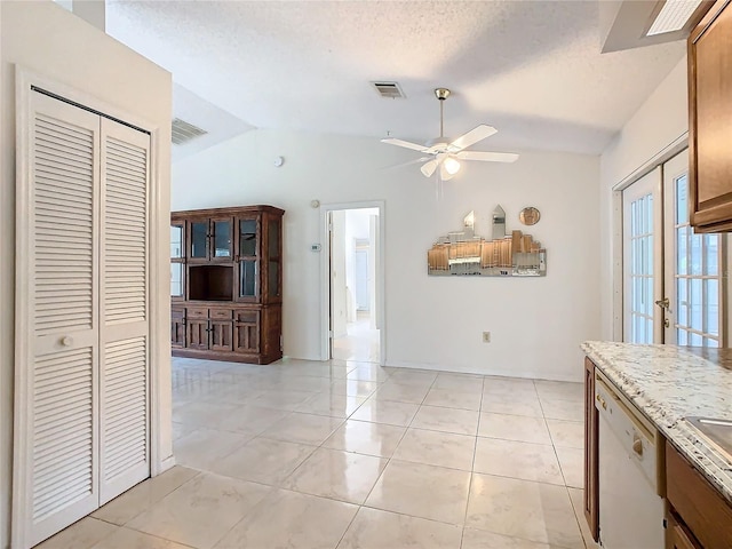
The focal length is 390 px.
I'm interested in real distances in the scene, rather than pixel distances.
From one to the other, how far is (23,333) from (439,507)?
2036 mm

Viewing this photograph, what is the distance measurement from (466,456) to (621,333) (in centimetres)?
201

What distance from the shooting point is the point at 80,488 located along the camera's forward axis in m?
1.83

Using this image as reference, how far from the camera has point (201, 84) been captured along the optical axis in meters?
3.46

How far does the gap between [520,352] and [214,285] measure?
422cm

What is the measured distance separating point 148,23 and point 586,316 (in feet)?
14.9

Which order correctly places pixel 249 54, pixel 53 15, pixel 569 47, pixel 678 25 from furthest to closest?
pixel 249 54
pixel 569 47
pixel 53 15
pixel 678 25

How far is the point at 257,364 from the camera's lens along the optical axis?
4812 millimetres

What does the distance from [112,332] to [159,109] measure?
4.32ft

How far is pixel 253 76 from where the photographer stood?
3150 millimetres

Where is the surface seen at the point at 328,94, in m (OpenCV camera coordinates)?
(-0.32, -1.55, 3.33)

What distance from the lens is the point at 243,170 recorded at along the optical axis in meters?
5.32

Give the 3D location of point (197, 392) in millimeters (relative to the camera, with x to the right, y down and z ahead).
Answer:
(-1647, 1156, 3768)

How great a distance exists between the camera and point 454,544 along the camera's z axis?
1670 millimetres

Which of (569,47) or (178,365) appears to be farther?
(178,365)

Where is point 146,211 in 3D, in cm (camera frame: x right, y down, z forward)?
(-124, -36, 219)

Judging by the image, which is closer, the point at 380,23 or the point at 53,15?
the point at 53,15

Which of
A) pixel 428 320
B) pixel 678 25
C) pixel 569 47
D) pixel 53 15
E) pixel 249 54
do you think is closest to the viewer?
pixel 678 25

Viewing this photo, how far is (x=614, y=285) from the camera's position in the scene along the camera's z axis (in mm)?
3504

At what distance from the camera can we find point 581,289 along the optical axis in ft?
13.2

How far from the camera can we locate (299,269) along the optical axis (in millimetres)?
5090

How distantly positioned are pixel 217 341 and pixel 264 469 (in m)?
3.04

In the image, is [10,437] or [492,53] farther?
[492,53]
